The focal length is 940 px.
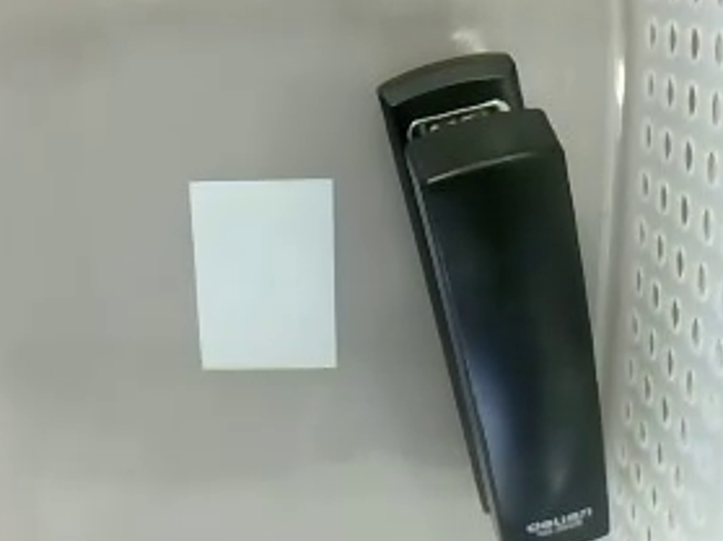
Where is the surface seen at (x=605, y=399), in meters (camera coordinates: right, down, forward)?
(0.068, 0.035, 0.254)

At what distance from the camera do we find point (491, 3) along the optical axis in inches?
8.52

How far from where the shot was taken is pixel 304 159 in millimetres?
228

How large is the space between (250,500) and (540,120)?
0.459 ft

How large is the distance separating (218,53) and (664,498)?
0.151 metres

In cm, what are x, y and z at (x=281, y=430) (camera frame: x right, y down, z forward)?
(-2.2, 4.3, 25.0)

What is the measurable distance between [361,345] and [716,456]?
0.096m

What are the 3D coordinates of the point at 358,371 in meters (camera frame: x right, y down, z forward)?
(-0.001, 0.026, 0.245)

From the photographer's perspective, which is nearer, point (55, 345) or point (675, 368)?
point (675, 368)

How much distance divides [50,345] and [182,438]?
0.044 m

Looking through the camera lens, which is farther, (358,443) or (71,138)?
(358,443)

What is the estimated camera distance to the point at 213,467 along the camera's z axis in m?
0.253

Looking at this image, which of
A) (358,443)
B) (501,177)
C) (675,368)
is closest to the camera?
(501,177)

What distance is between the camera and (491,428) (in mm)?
203

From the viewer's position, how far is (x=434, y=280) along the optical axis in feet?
0.630

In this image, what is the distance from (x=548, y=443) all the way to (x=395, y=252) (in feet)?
0.205

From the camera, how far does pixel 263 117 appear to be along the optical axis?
0.224 meters

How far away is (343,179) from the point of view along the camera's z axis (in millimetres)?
229

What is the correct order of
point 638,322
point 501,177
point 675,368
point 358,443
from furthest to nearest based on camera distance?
point 358,443, point 638,322, point 675,368, point 501,177

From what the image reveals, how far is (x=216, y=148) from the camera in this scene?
0.226 m

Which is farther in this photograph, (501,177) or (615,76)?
(615,76)

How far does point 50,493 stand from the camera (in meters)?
0.254
